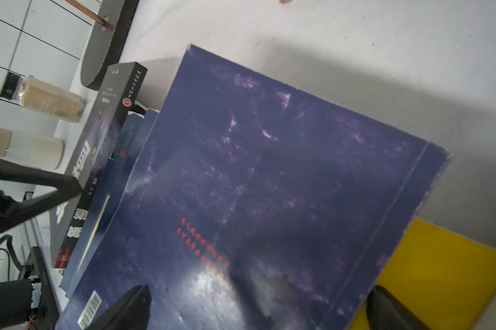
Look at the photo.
<question>fingertips to the navy book near (279, 190), full move in tool frame pls</question>
<answer>Right by 0.009 meters; up by 0.032 meters; forward by 0.027 meters.</answer>
